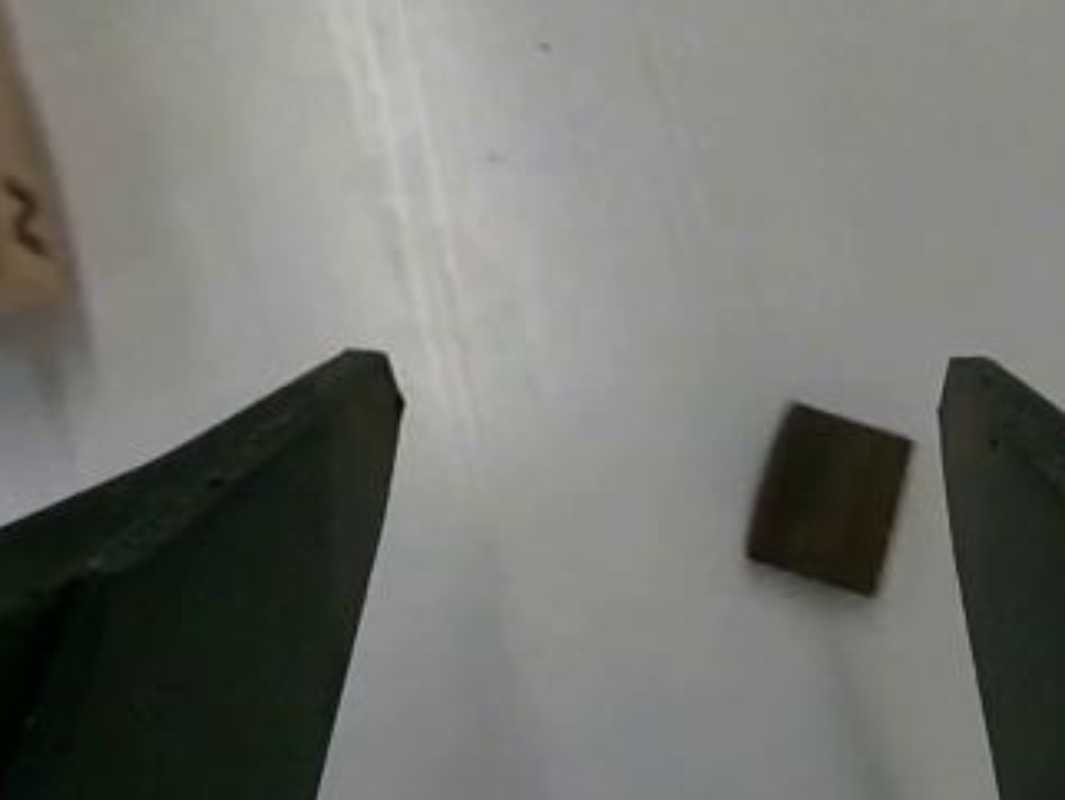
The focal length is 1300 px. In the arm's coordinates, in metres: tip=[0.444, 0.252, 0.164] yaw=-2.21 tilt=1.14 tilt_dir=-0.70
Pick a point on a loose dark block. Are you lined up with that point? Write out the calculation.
Loose dark block: at (828, 497)
Where the gripper would land if lowered straight down: (593, 473)
Gap right in the picture: about 0.049 m
Gap up in the picture: about -0.006 m
Picture right, in the arm's axes = (cos(yaw), sin(yaw)) = (cos(-2.21), sin(-2.21)) = (-0.597, -0.803)
Picture up, in the arm's axes = (-sin(yaw), cos(yaw)) = (0.803, -0.597)
Move = gap right * picture right + gap up * picture up = 0.049 * (-0.597, -0.803) + (-0.006) * (0.803, -0.597) = (-0.034, -0.036) m
New position = tip + move = (0.444, 0.252) + (-0.034, -0.036) = (0.410, 0.216) m
Length of the move = sqrt((-0.034)^2 + (-0.036)^2) = 0.050 m
Lined up (within 0.02 m)? 0.050 >= 0.02, so no
